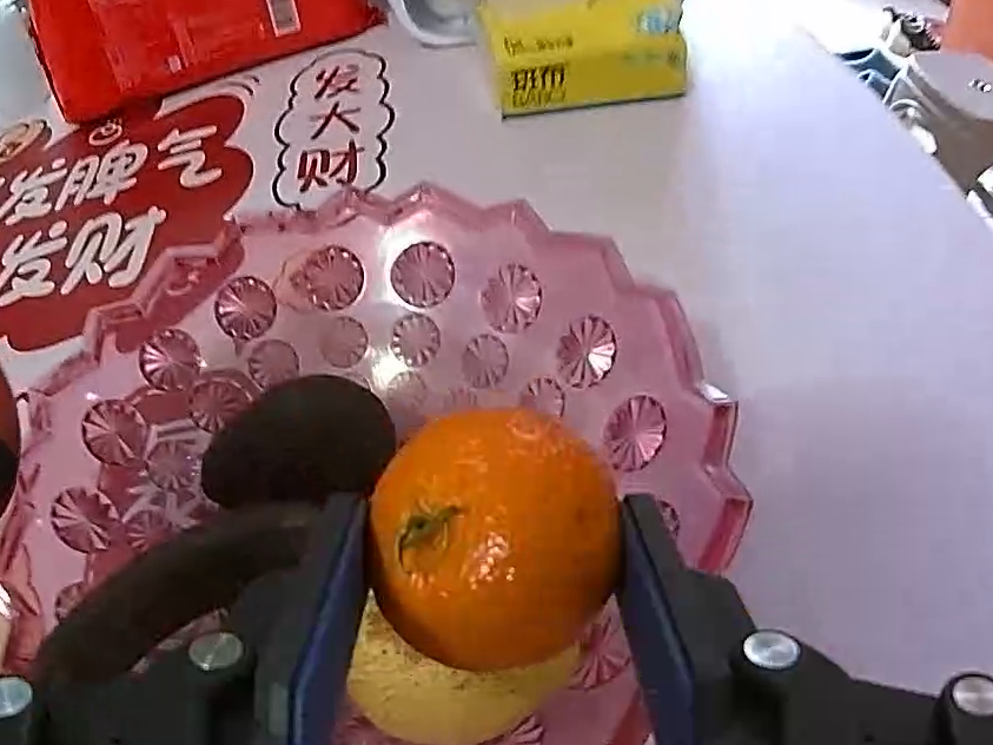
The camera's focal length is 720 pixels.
- nearest pick (the dark avocado at (x=313, y=436), the tangerine at (x=497, y=511)): the tangerine
- width (the tangerine at (x=497, y=511)): 3.8 centimeters
